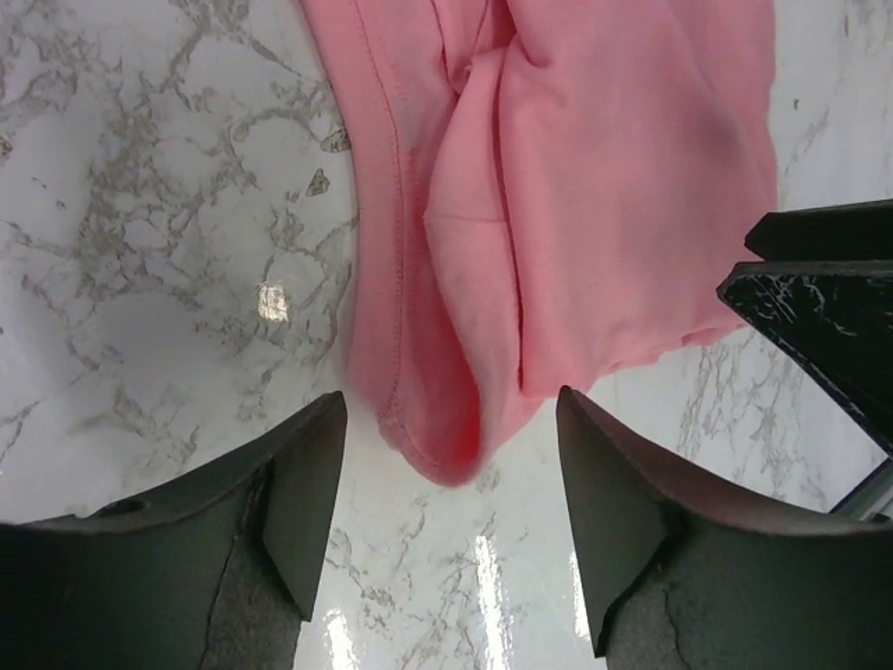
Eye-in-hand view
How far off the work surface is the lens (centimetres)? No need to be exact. 16cm
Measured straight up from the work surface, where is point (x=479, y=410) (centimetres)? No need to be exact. 2cm
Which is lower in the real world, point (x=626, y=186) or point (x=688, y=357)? Point (x=688, y=357)
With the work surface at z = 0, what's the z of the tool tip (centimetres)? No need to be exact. 4cm
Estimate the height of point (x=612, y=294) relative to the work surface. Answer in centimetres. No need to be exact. 2cm
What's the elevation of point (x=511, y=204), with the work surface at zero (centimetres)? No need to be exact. 2cm
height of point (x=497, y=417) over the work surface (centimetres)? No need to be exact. 2cm
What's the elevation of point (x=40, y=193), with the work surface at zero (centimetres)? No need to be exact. 0cm
